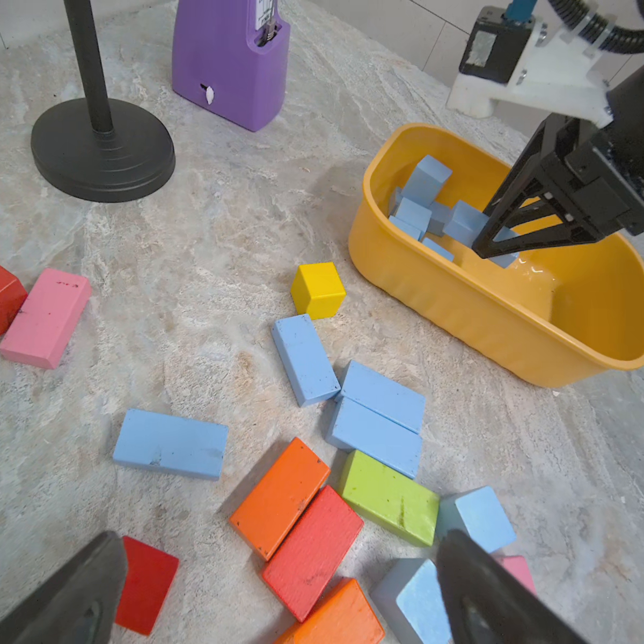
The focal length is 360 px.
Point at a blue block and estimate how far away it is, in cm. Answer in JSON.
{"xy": [164, 444], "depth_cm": 19.9}
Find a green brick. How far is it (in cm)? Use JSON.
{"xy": [389, 497], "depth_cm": 21.2}
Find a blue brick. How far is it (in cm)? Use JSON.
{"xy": [471, 513], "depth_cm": 20.4}
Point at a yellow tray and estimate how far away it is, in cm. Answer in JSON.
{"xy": [593, 325], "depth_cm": 30.1}
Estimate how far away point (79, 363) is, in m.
0.22
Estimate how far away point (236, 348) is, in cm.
25.1
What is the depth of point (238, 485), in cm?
21.1
